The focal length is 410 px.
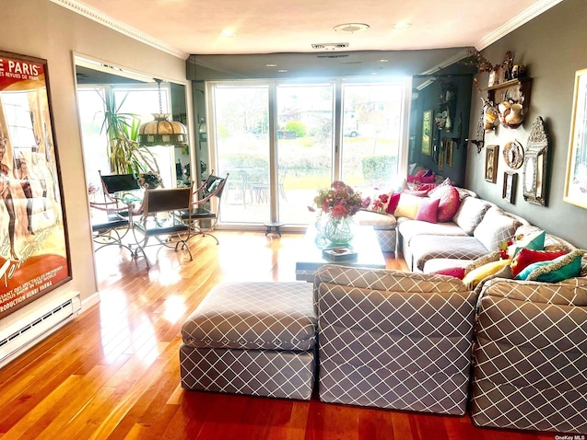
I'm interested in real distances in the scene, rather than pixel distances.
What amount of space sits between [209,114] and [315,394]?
4.96 m

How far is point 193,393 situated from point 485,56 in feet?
16.6

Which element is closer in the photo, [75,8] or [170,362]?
[170,362]

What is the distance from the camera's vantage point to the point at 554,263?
2154mm

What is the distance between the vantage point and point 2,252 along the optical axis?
2660 millimetres

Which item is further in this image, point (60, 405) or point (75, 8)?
point (75, 8)

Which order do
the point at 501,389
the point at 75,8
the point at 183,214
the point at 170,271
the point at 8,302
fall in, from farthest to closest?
the point at 183,214 → the point at 170,271 → the point at 75,8 → the point at 8,302 → the point at 501,389

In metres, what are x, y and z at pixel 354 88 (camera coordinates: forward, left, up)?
(6.05, -0.90, 1.94)

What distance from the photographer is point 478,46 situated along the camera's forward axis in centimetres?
527

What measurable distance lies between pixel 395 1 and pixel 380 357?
287 centimetres

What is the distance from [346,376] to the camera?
88.6 inches

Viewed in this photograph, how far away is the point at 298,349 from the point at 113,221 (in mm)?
3530

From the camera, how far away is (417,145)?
19.6 feet

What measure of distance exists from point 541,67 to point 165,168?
5309 millimetres

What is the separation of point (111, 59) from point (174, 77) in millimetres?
1665

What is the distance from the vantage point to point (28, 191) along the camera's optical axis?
290 centimetres

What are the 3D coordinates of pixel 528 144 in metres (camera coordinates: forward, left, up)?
(3.79, -2.17, 0.70)

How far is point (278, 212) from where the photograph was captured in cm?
658

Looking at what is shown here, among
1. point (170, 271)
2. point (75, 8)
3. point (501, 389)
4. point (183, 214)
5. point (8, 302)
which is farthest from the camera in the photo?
point (183, 214)

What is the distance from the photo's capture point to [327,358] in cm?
224

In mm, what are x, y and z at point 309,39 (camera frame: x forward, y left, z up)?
(4906, -187, 2166)

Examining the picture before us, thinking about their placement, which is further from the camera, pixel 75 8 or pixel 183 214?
pixel 183 214

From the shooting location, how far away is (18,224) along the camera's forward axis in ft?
9.21
